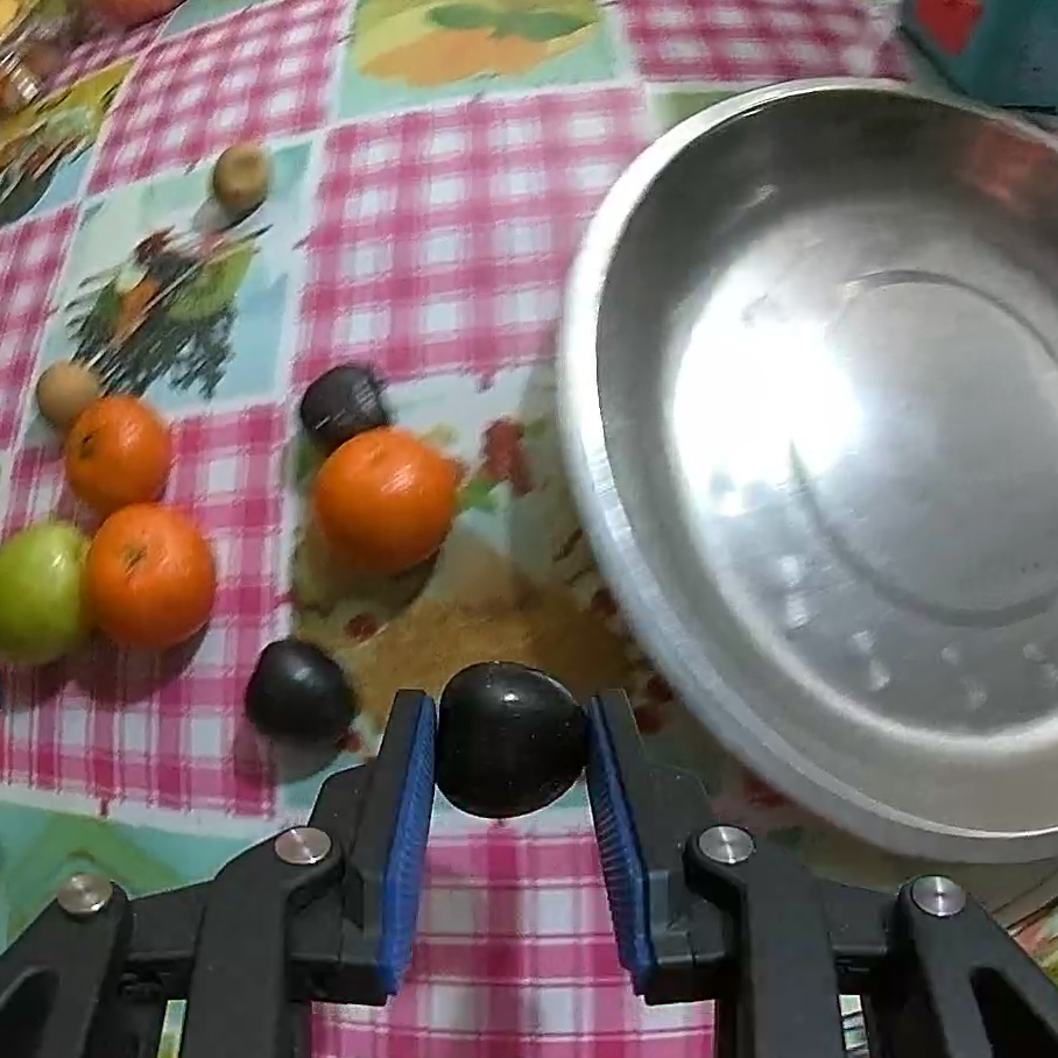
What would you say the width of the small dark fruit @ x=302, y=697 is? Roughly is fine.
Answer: I'd put it at 3 cm.
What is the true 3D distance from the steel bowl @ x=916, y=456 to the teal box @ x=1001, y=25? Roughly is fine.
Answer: roughly 19 cm
